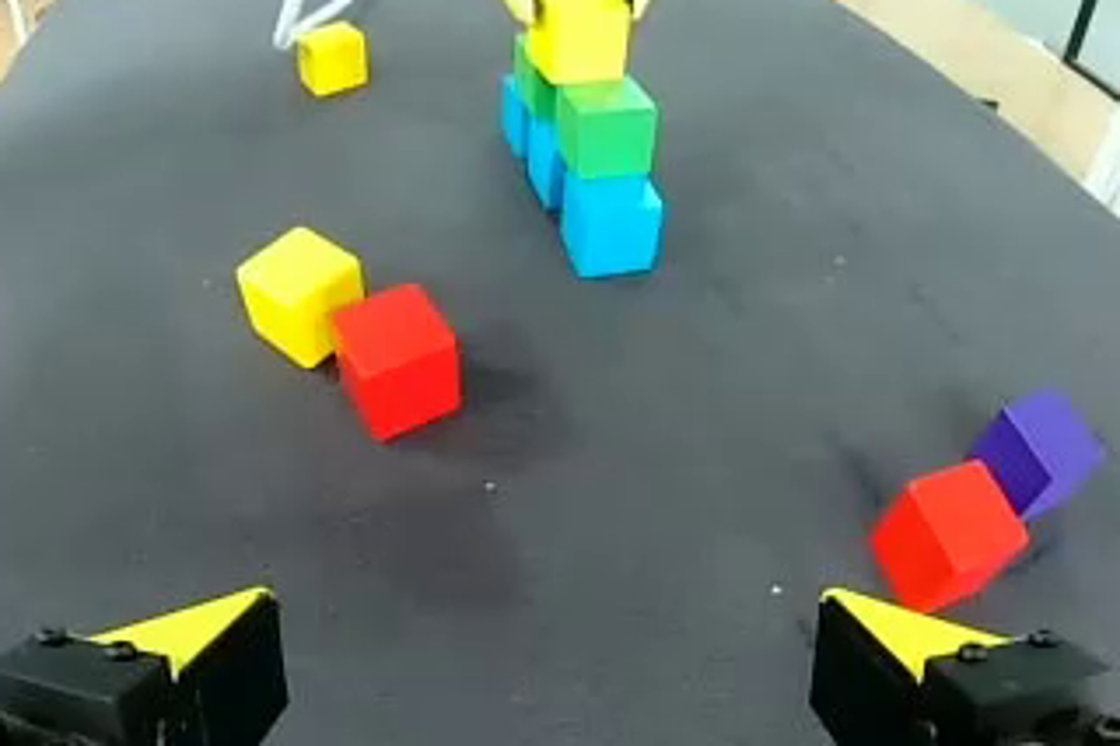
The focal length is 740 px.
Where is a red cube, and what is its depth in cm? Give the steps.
Position in the image: (393, 341)
Edges: (371, 295), (425, 421)
Size in the image = sqrt((425 - 371)^2 + (421 - 295)^2) = 137 px
True size: about 4.1 cm
Depth = focal length * true size / size in the image = 740 * 4.1 / 137 = 22.1 cm
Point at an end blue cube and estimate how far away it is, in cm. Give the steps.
Position in the image: (610, 218)
Edges: (561, 230), (659, 224)
Size in the image = sqrt((659 - 561)^2 + (230 - 224)^2) = 98 px
True size: about 3.6 cm
Depth = focal length * true size / size in the image = 740 * 3.6 / 98 = 27.2 cm
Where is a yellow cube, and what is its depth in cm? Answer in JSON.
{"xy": [299, 278], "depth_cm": 22.3}
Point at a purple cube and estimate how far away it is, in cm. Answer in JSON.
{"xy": [1037, 446], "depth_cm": 19.6}
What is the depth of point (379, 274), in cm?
26.9
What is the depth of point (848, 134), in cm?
37.4
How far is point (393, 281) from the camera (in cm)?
26.8
